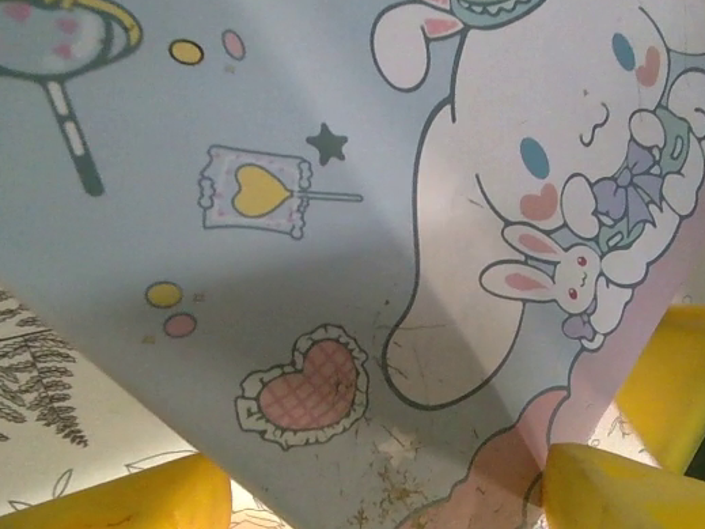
**Which has more distance from the camera: pixel x=121, y=101 or pixel x=59, y=438?**
pixel x=59, y=438

**I want to know how far pixel x=84, y=410 is from the camera. Use inches.**
5.1 inches

**Depth of pixel x=685, y=86 from the viewer in inches?**
4.5 inches

**Which is nearer to the camera, would you say: pixel x=33, y=376 or pixel x=508, y=498?**
pixel x=508, y=498

